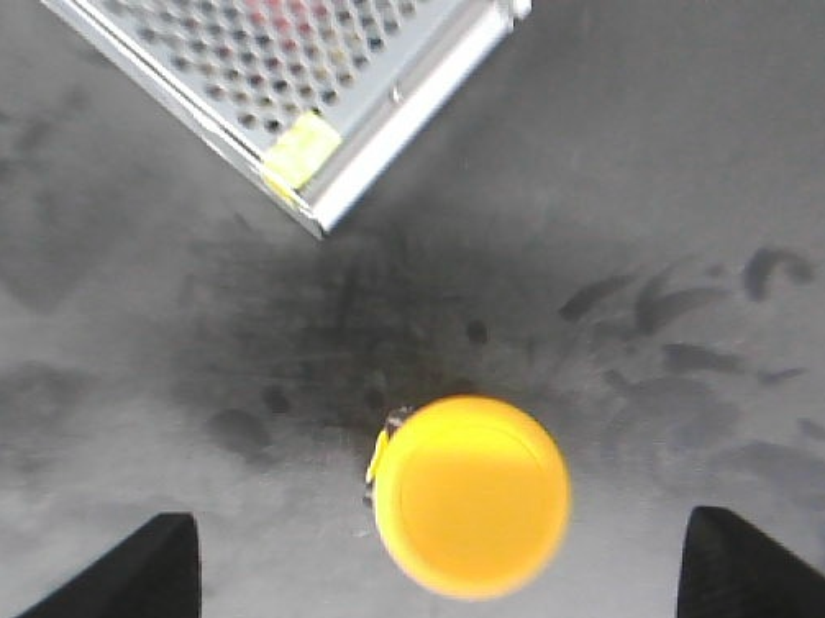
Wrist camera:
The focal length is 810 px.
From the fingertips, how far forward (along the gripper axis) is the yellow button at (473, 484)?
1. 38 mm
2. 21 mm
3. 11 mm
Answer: 1
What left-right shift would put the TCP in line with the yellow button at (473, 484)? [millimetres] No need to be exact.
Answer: right by 6 mm
